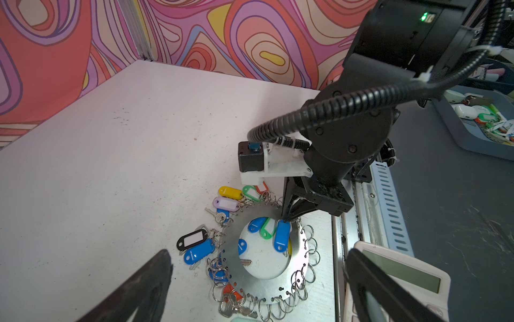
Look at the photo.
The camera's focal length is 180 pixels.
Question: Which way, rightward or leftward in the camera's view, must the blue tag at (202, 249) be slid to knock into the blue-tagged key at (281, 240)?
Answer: rightward

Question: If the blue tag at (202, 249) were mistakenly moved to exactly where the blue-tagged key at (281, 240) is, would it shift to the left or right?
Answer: right

